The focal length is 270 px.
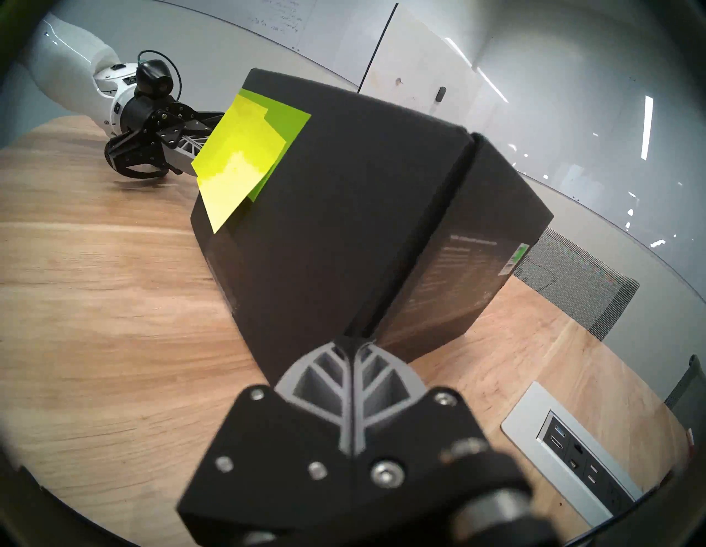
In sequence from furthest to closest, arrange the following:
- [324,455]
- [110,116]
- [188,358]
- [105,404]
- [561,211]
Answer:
[561,211], [110,116], [188,358], [105,404], [324,455]

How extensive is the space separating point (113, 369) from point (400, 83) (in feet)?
7.505

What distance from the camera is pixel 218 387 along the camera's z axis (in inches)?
5.26

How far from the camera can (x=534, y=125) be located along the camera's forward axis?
6.737 ft

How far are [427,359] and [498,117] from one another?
285.3 centimetres

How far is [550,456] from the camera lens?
0.176 metres

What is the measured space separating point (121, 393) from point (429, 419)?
13.6 cm

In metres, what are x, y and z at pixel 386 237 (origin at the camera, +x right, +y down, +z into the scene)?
(0.015, -0.012, 0.108)

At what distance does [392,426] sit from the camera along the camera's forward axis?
0.202ft

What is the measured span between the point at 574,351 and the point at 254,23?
2.107m

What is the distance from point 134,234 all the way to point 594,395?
1.856ft

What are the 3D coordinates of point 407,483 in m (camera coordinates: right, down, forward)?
(0.011, 0.041, 0.045)

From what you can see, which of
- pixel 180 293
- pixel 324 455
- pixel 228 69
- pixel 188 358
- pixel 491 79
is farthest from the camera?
pixel 491 79

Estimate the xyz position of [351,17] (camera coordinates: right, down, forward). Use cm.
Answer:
(1.2, -172.7, 161.0)

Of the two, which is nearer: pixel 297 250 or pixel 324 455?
pixel 324 455

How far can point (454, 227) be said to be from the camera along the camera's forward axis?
0.367 feet

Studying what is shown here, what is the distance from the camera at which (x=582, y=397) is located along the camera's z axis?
0.919ft

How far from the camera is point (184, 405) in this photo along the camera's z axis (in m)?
0.117

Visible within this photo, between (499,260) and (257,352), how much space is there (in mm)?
175

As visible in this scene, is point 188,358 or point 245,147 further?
point 245,147

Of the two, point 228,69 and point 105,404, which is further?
point 228,69

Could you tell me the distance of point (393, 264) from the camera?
0.348 feet

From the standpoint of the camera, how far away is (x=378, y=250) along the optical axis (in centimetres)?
11.0
